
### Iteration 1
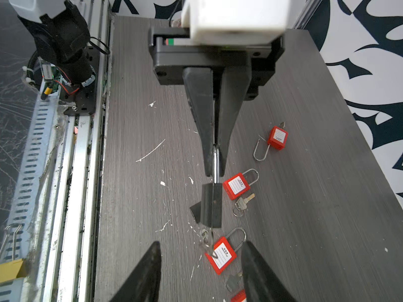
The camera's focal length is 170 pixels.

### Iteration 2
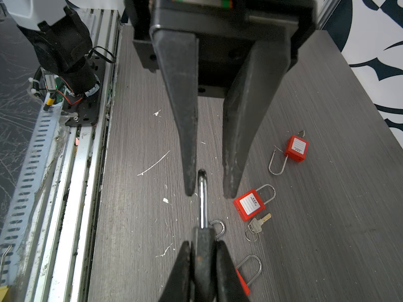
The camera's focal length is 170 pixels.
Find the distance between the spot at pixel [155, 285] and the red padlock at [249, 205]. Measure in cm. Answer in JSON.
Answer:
{"estimate_cm": 19.5}
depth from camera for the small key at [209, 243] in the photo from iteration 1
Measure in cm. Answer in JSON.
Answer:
{"estimate_cm": 32.6}
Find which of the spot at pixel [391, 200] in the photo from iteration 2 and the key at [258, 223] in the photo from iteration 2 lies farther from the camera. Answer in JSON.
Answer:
{"estimate": "spot at pixel [391, 200] in the photo from iteration 2"}
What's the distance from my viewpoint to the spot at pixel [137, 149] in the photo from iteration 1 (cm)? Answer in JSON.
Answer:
{"estimate_cm": 37.8}
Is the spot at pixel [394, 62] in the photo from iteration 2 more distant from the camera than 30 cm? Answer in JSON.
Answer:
{"estimate": true}
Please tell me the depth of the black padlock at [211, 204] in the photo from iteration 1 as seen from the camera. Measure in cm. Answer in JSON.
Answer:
{"estimate_cm": 12.3}
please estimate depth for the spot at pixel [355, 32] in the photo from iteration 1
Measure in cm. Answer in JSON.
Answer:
{"estimate_cm": 52.9}
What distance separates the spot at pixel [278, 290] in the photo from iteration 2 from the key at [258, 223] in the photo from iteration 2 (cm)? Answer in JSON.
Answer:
{"estimate_cm": 9.7}
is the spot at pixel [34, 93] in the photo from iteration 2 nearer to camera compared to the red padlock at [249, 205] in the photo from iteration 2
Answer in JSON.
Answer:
{"estimate": false}
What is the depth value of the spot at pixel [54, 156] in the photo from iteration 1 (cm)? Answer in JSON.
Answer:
{"estimate_cm": 34.0}
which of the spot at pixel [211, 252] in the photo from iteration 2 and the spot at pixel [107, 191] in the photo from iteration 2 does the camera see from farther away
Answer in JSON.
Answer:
{"estimate": "spot at pixel [107, 191] in the photo from iteration 2"}
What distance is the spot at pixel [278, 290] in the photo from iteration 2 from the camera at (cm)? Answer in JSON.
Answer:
{"estimate_cm": 27.6}
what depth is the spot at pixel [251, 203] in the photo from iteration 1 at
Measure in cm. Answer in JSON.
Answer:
{"estimate_cm": 37.0}
